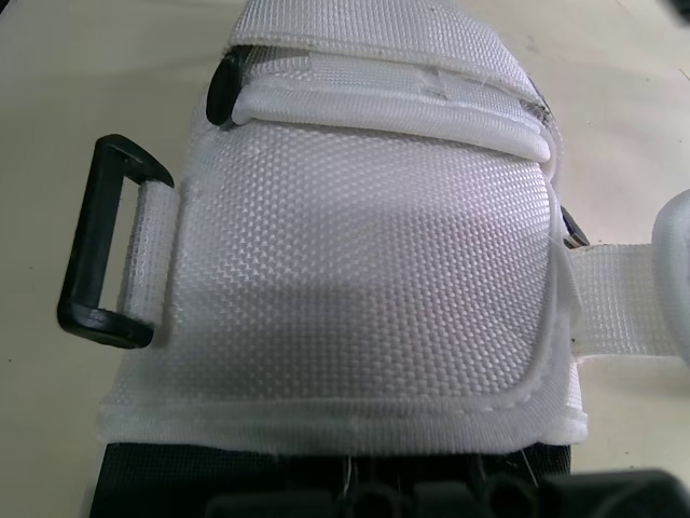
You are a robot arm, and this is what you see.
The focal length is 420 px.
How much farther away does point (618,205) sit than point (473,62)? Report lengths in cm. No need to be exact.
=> ~9 centimetres
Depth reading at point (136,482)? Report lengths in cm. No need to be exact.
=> ~8 centimetres
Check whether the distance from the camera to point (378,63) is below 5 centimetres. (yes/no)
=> no
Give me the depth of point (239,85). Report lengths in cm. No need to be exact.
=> ~8 centimetres
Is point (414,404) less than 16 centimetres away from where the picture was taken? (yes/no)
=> yes
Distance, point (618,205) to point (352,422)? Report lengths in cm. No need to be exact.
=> ~17 centimetres
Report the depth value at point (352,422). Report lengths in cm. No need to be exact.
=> ~8 centimetres
